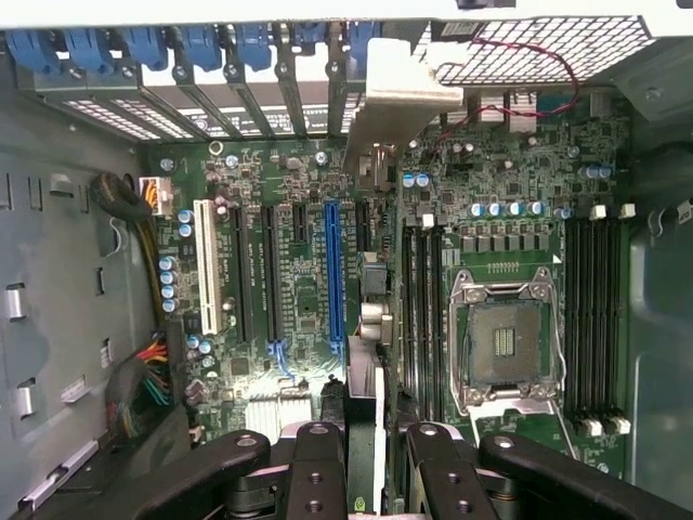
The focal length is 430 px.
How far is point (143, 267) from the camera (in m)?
0.274
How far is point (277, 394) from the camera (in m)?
0.291
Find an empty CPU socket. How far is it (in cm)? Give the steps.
Location: (505, 347)
Edges: (498, 280), (507, 407)
Apparent size = sqrt((507 - 498)^2 + (407 - 280)^2) = 127 px
Physical size: about 8.7 cm
Distance from the camera = focal length * physical size / apparent size = 430 * 8.7 / 127 = 29.5 cm
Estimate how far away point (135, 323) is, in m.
0.259
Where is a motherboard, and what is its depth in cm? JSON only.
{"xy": [509, 173], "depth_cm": 28.6}
